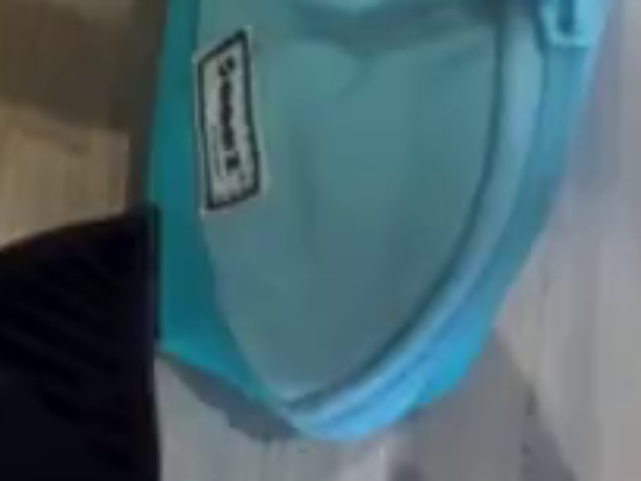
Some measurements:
Comparing the surface at column 626, row 177 and the surface at column 284, row 249, the more distant object is the surface at column 626, row 177.
Judging by eye, the surface at column 256, row 463 is 0.251 metres from the camera.
Measured from the camera, the surface at column 504, row 400 is 0.285 metres away.
Judging by eye, the bag at column 369, row 165 is 0.200 metres from the camera.
The bag at column 369, row 165 and the surface at column 284, row 249 sit about 0.025 metres from each other.
The surface at column 218, row 174 lies at a distance from the surface at column 639, row 23 of about 0.165 metres.
Along the camera's viewing axis, the surface at column 542, row 388 is 0.291 metres out.
